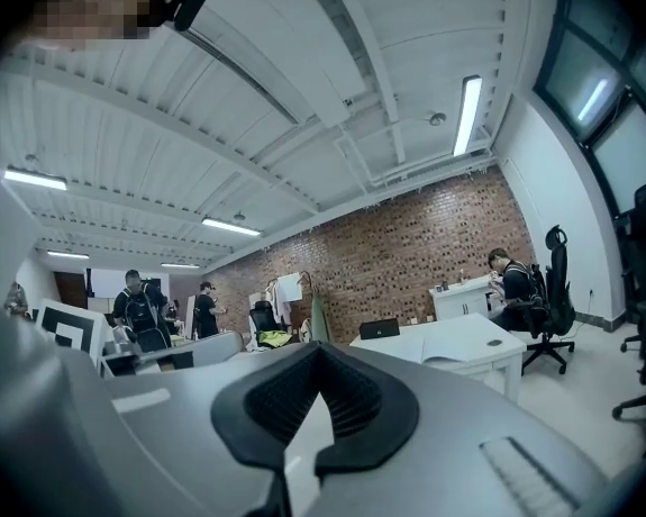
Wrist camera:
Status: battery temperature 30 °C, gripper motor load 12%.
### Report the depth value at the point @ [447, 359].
Around 1.5 ft.

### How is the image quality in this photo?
The room is well lit by ceiling lights, but the wide-angle lens bends the view and the image looks a little soft.

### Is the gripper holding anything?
No, the gripper doesn't appear to be holding anything.

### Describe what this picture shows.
A wide-angle view of an office-like room with a brick wall, white desks, black office chairs and a few people in dark clothes, with a black gripper part in the foreground.

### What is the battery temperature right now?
The battery temperature is 30 °C.

